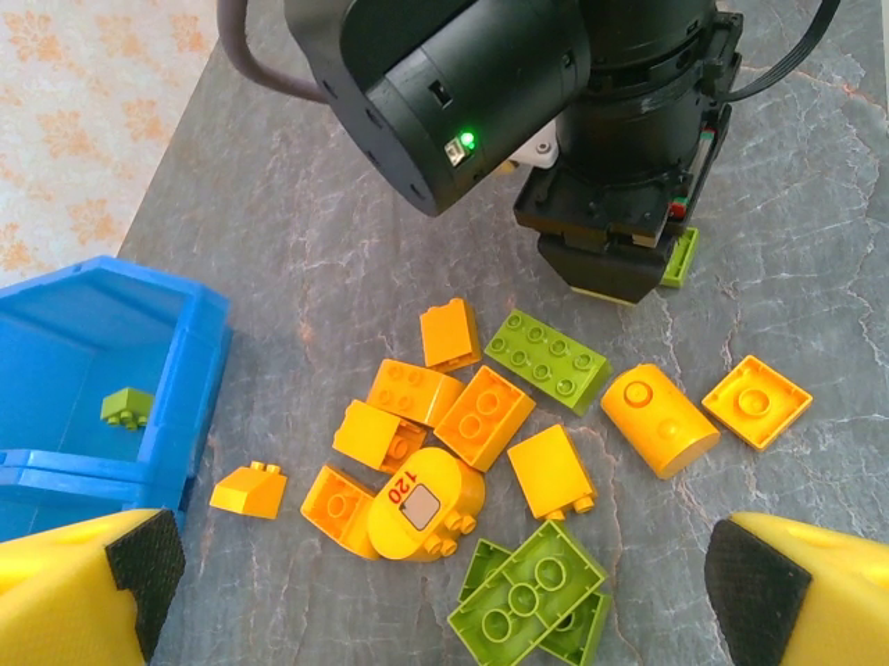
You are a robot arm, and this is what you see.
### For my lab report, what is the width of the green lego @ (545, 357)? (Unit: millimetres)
About 30 millimetres.

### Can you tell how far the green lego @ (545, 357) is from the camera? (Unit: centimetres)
Maybe 29.5 centimetres.

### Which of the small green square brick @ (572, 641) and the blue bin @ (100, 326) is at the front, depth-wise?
The small green square brick is closest.

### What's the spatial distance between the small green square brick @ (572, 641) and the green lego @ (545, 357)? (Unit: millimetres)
approx 135 millimetres

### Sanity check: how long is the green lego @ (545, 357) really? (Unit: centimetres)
Roughly 6.4 centimetres.

